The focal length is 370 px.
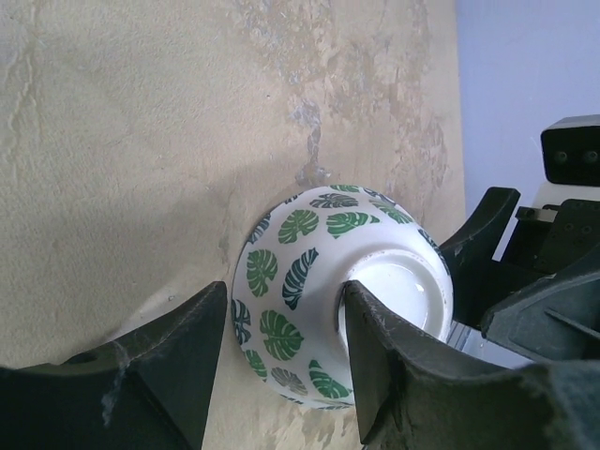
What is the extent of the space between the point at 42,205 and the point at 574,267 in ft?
0.740

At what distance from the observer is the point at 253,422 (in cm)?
20.5

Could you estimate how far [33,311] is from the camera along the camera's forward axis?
4.67 inches

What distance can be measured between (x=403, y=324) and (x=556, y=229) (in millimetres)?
183

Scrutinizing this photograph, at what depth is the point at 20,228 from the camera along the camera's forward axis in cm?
11.5

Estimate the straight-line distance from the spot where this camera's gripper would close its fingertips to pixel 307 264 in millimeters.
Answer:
14

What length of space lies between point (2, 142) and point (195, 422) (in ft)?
0.336

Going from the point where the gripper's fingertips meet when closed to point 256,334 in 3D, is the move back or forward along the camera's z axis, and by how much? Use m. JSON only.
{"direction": "forward", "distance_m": 0.018}

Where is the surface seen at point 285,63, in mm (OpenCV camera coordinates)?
(-11, -95, 209)

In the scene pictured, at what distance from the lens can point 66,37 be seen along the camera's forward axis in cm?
12.2

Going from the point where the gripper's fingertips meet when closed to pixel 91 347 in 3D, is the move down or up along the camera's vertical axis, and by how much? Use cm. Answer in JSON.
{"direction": "down", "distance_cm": 1.9}

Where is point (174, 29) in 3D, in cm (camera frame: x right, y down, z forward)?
(-5.5, -8.4, 15.3)

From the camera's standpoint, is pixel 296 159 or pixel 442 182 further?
pixel 442 182

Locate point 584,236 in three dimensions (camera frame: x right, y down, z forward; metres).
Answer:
(0.162, 0.005, 0.209)

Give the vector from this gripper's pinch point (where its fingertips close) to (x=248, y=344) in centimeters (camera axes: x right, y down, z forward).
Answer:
(-1.8, 3.0, 2.5)

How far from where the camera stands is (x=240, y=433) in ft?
0.649

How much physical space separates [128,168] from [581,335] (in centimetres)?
22.2

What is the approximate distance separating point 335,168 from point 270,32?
96 mm

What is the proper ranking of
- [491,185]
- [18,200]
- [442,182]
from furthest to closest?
[491,185], [442,182], [18,200]

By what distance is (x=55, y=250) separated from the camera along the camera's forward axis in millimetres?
123

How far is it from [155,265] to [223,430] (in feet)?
0.322

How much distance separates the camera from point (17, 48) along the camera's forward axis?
0.366 ft

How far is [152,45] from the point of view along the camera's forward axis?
0.478 ft

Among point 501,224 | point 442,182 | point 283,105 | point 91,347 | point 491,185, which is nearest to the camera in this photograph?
point 91,347

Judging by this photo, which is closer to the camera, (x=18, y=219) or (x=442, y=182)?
(x=18, y=219)

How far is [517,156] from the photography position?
508 mm
